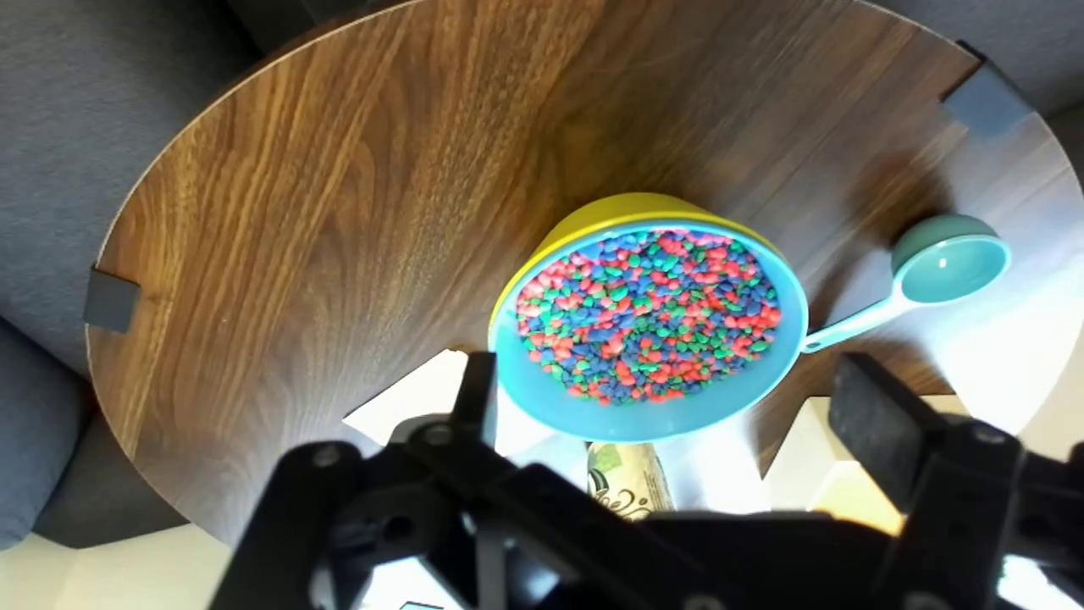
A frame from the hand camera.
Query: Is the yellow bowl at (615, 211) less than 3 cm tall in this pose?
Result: No
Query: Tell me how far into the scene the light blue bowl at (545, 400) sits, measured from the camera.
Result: 39.2 cm
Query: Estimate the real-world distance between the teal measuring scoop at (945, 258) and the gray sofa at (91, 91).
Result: 117.0 cm
